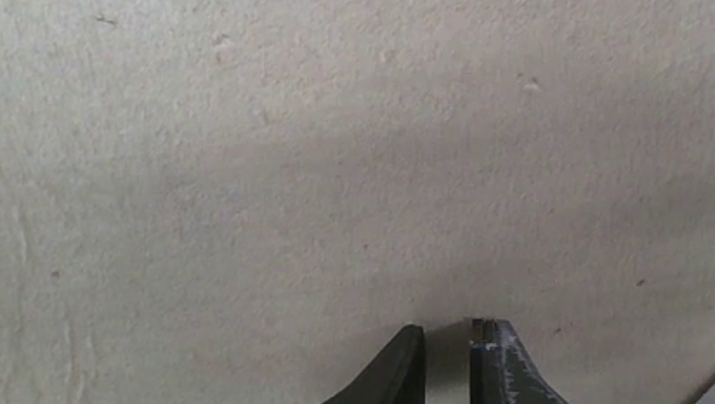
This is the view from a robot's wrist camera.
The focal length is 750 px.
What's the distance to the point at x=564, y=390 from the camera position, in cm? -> The point at x=564, y=390 appears at a camera distance of 15.4 cm.
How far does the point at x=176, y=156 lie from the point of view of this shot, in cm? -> The point at x=176, y=156 lies at roughly 13.9 cm from the camera.
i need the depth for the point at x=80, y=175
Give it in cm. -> The camera sees the point at x=80, y=175 at a depth of 14.1 cm.
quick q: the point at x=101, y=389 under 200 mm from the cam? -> Yes
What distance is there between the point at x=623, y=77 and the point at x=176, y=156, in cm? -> The real-world distance between the point at x=623, y=77 and the point at x=176, y=156 is approximately 8.1 cm.
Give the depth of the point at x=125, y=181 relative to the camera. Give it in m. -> The camera sees the point at x=125, y=181 at a depth of 0.141 m.
